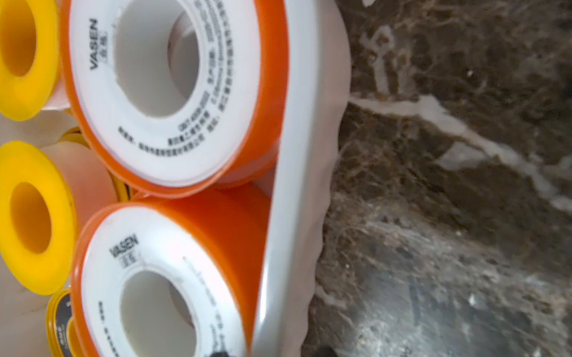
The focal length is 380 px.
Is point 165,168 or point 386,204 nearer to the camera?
point 165,168

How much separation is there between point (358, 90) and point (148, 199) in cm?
7.6

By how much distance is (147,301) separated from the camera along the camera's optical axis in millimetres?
124

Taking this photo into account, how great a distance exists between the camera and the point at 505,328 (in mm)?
126

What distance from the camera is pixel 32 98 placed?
0.432 ft

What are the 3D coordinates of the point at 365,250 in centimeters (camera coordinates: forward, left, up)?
(14.1, -2.8, -2.4)

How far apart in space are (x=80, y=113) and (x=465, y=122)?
0.392 feet

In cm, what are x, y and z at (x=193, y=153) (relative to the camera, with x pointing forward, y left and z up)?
(10.1, 2.5, 0.7)

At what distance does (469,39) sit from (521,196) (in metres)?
0.046

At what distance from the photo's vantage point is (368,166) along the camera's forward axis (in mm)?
134

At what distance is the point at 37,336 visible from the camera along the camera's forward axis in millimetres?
195

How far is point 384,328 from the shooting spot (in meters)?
0.143

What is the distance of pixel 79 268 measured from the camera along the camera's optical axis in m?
0.124

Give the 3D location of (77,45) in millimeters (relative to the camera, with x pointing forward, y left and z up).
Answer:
(111, 63, 38)

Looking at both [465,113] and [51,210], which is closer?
[465,113]

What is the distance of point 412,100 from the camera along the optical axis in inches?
4.89

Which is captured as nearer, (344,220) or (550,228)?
(550,228)

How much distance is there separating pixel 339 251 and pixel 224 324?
0.057 metres

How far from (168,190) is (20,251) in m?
0.090

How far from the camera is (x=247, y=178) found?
0.113 meters

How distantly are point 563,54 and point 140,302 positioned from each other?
14.2 centimetres
